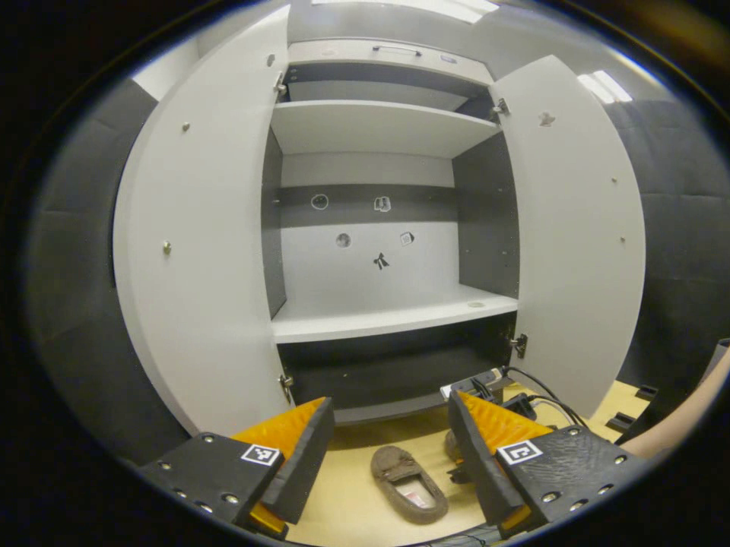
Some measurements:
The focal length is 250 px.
please estimate depth for the open grey shoe cabinet at 382,319
A rough figure will do. Don't use digits.
=> forty-five centimetres
What's the range from the camera to the spot at pixel 415,313? A rough figure will do. Don't use digits.
=> forty-seven centimetres
When you look at this photo, can you tell me which of the two, the spot at pixel 348,324 or the pale cabinet doors at 200,251, is positioned farther away from the camera that took it?
=> the spot at pixel 348,324
